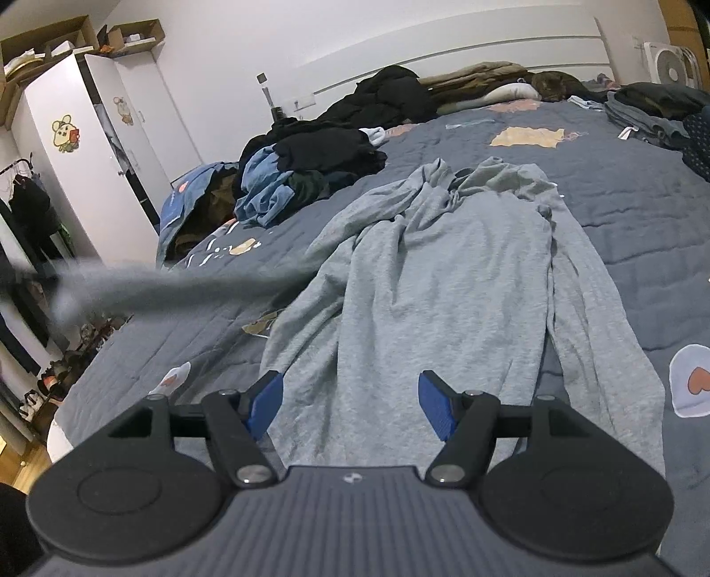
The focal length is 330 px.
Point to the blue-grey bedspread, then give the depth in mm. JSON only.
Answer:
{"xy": [621, 195], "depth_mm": 330}

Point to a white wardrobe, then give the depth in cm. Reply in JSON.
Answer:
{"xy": [88, 146], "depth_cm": 124.8}

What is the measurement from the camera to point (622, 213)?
0.303 metres

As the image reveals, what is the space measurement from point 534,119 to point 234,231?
94.0 cm

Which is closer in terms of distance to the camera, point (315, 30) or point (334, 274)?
point (334, 274)

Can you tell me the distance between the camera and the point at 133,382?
1.312 feet

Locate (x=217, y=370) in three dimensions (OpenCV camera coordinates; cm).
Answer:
(-15.2, 8.0, 34.4)

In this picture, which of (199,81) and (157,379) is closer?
(157,379)

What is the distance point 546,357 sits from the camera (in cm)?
20.6

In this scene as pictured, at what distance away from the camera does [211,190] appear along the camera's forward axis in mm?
1078

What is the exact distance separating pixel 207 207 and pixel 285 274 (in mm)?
852

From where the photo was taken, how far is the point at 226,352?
36.5 centimetres

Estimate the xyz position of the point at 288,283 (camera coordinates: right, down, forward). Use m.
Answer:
(-0.079, -0.019, 0.406)

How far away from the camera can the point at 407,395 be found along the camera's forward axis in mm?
231

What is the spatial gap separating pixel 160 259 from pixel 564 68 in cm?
207.6

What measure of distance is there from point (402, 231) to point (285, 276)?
0.161 m

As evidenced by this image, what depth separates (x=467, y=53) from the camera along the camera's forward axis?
1.223 m

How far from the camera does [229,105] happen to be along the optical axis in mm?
1871

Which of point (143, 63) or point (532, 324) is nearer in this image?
point (532, 324)
